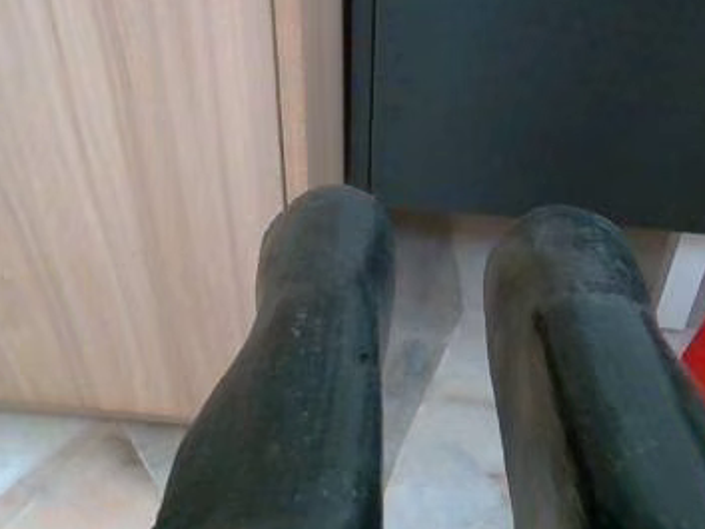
### If I'm looking through this camera, how far away is the point at 106,450, in centimetres? Answer in JSON.
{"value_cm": 79}

### How far is the point at 410,444 located from the point at 32,102, in centimetres? Answer in JSON.
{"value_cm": 48}

### What's the camera depth reading for the point at 648,62, in centimetres? Answer in JSON.
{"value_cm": 61}

### The point at 54,48 and the point at 648,62: distance, in centimetres? Answer in JSON.
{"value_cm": 43}

### Is distance camera to the point at 32,102 smaller than 20 cm? Answer in JSON.
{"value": false}

### Which lies at the greater depth: the point at 428,66 or the point at 22,176? Answer in JSON.
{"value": "point at 428,66"}

### distance camera the point at 410,444
Report lengths in centimetres. Answer in JSON.
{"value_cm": 80}

